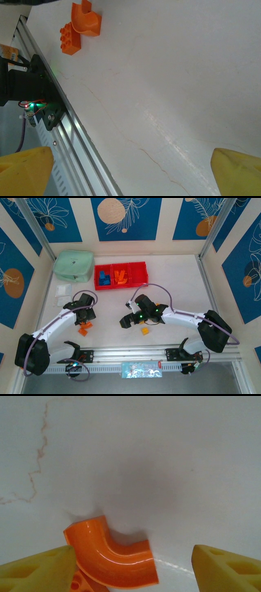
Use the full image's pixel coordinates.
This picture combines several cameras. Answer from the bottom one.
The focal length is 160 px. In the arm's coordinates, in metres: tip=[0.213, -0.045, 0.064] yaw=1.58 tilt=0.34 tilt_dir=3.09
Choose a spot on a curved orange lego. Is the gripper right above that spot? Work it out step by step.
Curved orange lego: at (110, 555)
Where the gripper would land: (132, 526)
Error right in the image ≈ -0.018 m
Error up in the image ≈ -0.019 m
Image right, in the arm's axes = (cos(yaw), sin(yaw)) = (cos(1.58), sin(1.58)) = (-0.009, 1.000)
Image up, in the arm's axes = (-sin(yaw), cos(yaw)) = (-1.000, -0.009)
Move = error right × image right + error up × image up = -0.018 × (-0.009, 1.000) + (-0.019) × (-1.000, -0.009) = (0.019, -0.018) m
Target = tip + move = (0.213, -0.045) + (0.019, -0.018) = (0.232, -0.063) m
Length of the move = √(0.019² + (-0.018)²) = 0.026 m
Lined up (within 0.02 m)? 0.026 ≥ 0.02, so no
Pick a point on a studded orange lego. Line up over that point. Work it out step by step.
Studded orange lego: at (77, 584)
Where the gripper would land: (132, 526)
Error right in the image ≈ -0.046 m
Error up in the image ≈ -0.043 m
Image right, in the arm's axes = (cos(yaw), sin(yaw)) = (cos(1.58), sin(1.58)) = (-0.009, 1.000)
Image up, in the arm's axes = (-sin(yaw), cos(yaw)) = (-1.000, -0.009)
Move = error right × image right + error up × image up = -0.046 × (-0.009, 1.000) + (-0.043) × (-1.000, -0.009) = (0.043, -0.046) m
Target = tip + move = (0.213, -0.045) + (0.043, -0.046) = (0.256, -0.091) m
Length of the move = √(0.043² + (-0.046)²) = 0.063 m
Already lined up (within 0.02 m)? 0.063 ≥ 0.02, so no
